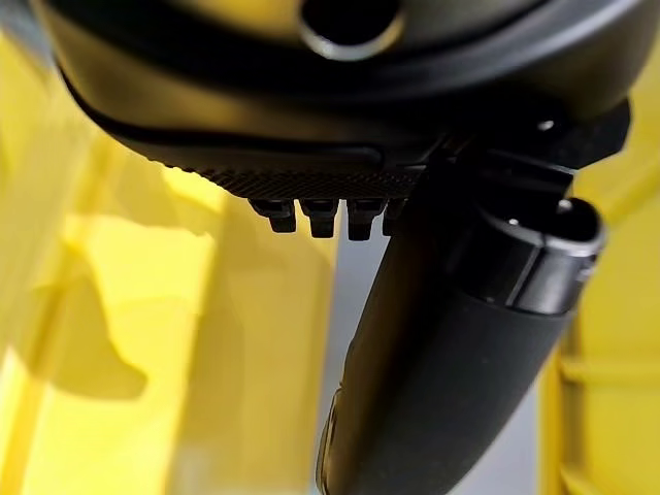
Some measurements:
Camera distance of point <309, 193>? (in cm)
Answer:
8.5 cm
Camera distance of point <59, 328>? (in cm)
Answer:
13.9 cm
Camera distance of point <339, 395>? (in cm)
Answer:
7.3 cm
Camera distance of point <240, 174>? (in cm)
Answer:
7.1 cm
